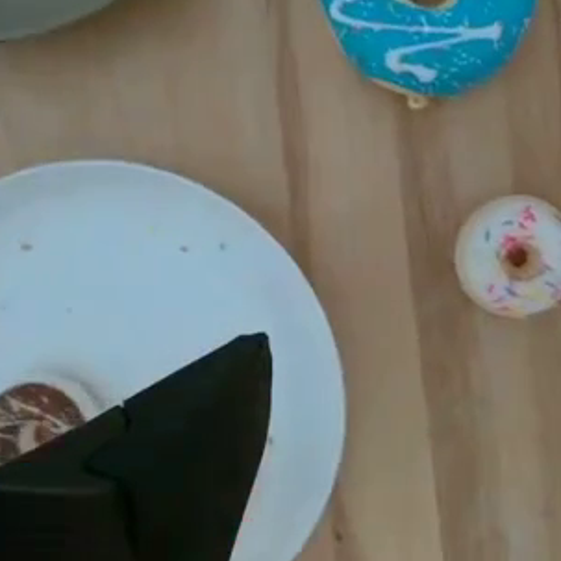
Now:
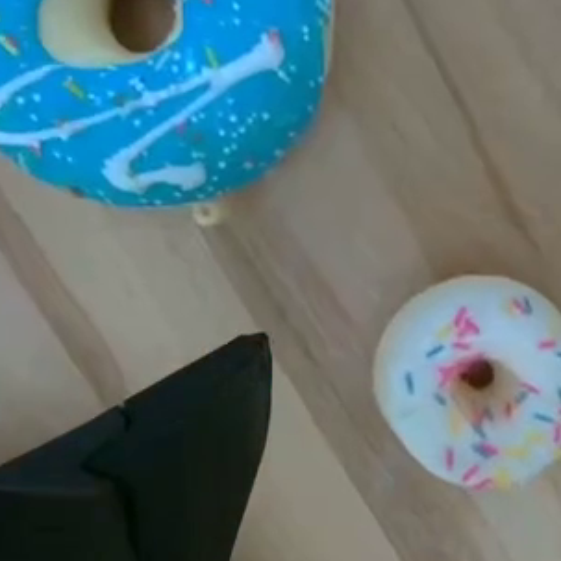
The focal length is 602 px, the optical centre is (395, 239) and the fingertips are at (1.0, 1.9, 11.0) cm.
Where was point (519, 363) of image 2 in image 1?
[547, 252]
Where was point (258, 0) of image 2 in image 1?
[501, 5]
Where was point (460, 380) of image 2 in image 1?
[508, 254]
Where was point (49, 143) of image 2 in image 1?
[365, 29]
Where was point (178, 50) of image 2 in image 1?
[451, 12]
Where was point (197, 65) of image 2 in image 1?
[457, 23]
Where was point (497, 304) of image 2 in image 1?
[548, 213]
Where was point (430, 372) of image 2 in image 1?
[500, 235]
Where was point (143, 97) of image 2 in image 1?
[423, 26]
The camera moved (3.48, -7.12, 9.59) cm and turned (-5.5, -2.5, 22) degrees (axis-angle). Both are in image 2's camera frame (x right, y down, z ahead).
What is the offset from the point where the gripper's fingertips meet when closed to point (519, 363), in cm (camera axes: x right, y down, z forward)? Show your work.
Same point in image 1: (547, 252)
Lens distortion: small
With the camera's turn undone = (547, 252) rotated by (5.5, 2.5, -22) degrees = (558, 131)
Disparity in y = 131 - 363 = -232 px
Pixels from centre = 131 - 239 = -108 px
Depth = (focal length * move down - pixels from centre * move ahead) / disparity = (602 * (-7.12) - (-108) * 9.59) / (-232) = (-4286.24 - (-1035.72)) / (-232) = -3250.52 / (-232) = 14.0 cm
Right of the camera = (x - centre x) * depth / focal length = (519 - 395) * 14.0 / 602 = 2.9 cm
Down from the camera = (y - centre y) * depth / focal length = (363 - 239) * 14.0 / 602 = 2.9 cm
Offset = (right, down, depth) - fingertips = (2.9, 2.9, 14.0) - (1.0, 1.9, 11.0) = (1.9, 1.0, 3.0) cm
Would the fingertips close on that exact spot? no
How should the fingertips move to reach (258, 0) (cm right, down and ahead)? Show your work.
Same point in image 1: (501, 5)
Lens distortion: small
With the camera's turn undone = (501, 5) rotated by (5.5, 2.5, -22) degrees = (421, -94)
Disparity in x = 421 - 258 = 163 px
Pixels from centre = 421 - 395 = 26 px
Depth = (focal length * move right - pixels from centre * move ahead) / disparity = (602 * 3.48 - 26 * 9.59) / 163 = (2094.96 - 249.34) / 163 = 1845.62 / 163 = 11.3 cm
Right of the camera = (x - centre x) * depth / focal length = (258 - 395) * 11.3 / 602 = -2.6 cm
Down from the camera = (y - centre y) * depth / focal length = (0 - 239) * 11.3 / 602 = -4.5 cm
Offset = (right, down, depth) - fingertips = (-2.6, -4.5, 11.3) - (1.0, 1.9, 11.0) = (-3.6, -6.4, 0.3) cm
Would the fingertips close on that exact spot? no
